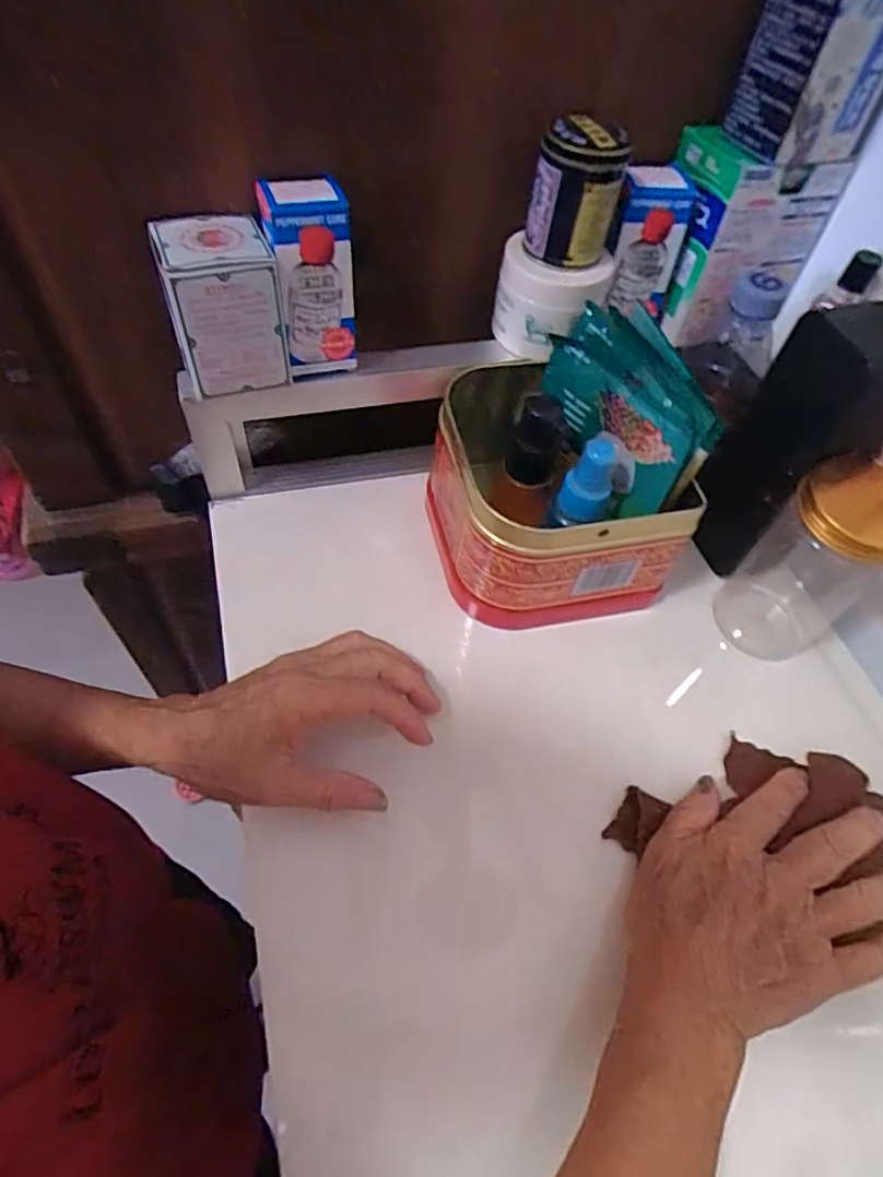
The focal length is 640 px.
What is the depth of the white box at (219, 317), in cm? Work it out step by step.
Edge pixels: (206, 215), (236, 394)
Physical size ≈ 10.3 cm
Apparent size = sqrt((236 - 206)^2 + (394 - 215)^2) = 181 px
Distance from the camera = focal length * physical size / apparent size = 640 * 10.3 / 181 = 36.4 cm
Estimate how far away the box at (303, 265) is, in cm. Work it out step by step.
Edge pixels: (298, 179), (330, 372)
Physical size ≈ 11.5 cm
Apparent size = sqrt((330 - 298)^2 + (372 - 179)^2) = 196 px
Distance from the camera = focal length * physical size / apparent size = 640 * 11.5 / 196 = 37.6 cm
